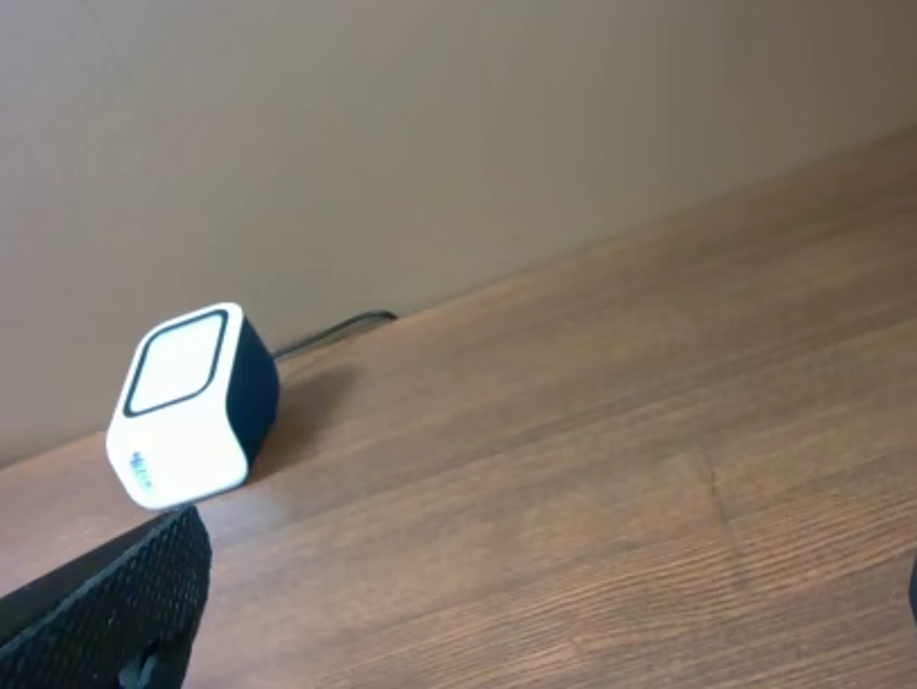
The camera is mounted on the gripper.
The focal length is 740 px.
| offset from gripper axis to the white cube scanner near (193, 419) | left by 238 mm / down by 204 mm |
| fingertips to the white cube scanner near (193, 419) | 444 mm |
